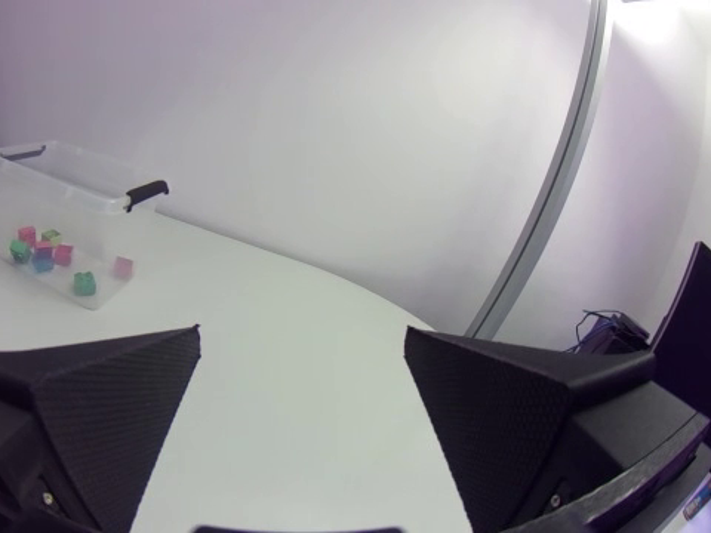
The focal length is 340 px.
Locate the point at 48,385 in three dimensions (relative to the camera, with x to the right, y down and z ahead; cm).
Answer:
(-4.6, 2.0, 3.3)

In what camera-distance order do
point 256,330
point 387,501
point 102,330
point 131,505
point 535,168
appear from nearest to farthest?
1. point 131,505
2. point 387,501
3. point 102,330
4. point 256,330
5. point 535,168

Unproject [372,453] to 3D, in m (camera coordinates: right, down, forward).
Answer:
(0.029, 0.240, 0.387)

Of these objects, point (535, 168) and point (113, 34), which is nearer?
point (113, 34)

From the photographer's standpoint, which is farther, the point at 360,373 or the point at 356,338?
the point at 356,338

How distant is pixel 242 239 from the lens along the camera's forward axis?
82.8cm

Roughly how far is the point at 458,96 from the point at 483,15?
0.266 m

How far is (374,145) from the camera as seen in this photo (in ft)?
2.582

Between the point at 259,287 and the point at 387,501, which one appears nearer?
the point at 387,501

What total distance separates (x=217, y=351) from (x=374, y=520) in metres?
0.305

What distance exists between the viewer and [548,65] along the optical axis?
75.3 centimetres

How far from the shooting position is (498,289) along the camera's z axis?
74.9cm

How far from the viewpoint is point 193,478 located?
0.251 m

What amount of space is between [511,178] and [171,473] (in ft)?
3.271

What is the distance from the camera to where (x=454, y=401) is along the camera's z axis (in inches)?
3.11

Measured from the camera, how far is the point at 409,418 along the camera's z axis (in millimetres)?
479

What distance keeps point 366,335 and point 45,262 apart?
0.585 metres

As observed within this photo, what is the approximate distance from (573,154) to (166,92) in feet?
3.132

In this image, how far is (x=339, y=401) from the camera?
456 millimetres

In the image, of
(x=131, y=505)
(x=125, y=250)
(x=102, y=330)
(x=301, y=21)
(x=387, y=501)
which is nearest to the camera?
(x=131, y=505)

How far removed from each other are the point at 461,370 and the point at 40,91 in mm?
1137

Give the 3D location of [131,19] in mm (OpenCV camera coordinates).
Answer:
(-539, -625, 532)

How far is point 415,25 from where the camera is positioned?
0.672 metres
